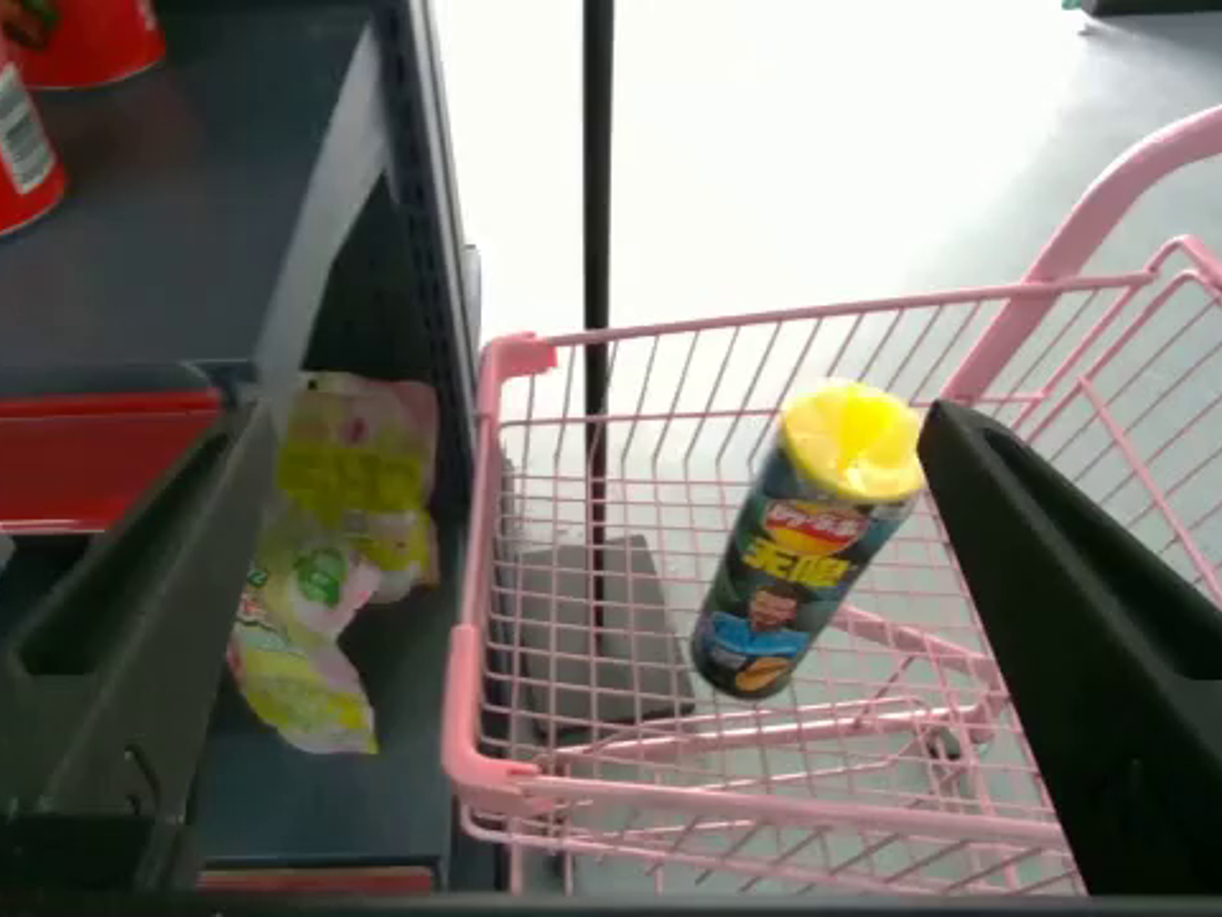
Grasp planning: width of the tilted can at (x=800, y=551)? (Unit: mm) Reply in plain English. Measured across, the tilted can at (x=800, y=551) comes to 67 millimeters.
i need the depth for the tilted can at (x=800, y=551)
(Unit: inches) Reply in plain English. Along the camera's viewing axis, the tilted can at (x=800, y=551) is 16.0 inches out.
